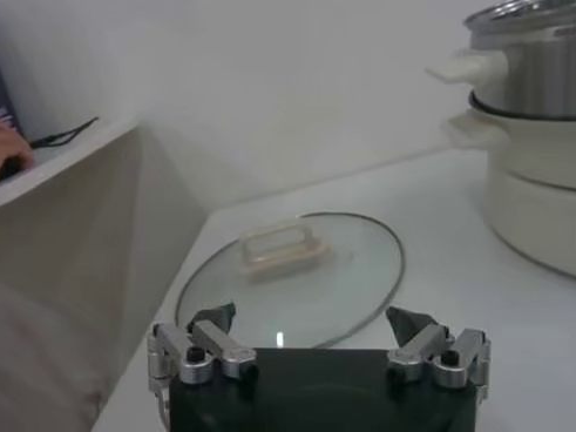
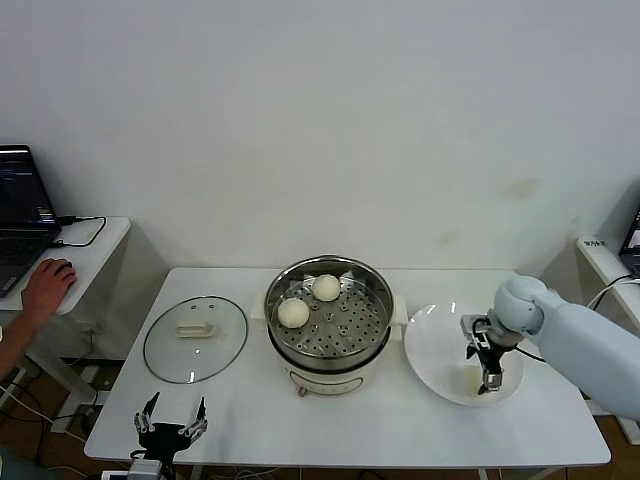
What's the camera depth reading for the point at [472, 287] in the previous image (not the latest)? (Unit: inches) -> 14.2 inches
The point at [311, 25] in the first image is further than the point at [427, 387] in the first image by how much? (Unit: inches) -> 18.1 inches
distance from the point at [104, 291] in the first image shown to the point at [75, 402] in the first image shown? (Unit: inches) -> 16.3 inches
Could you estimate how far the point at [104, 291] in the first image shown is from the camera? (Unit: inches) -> 34.0 inches
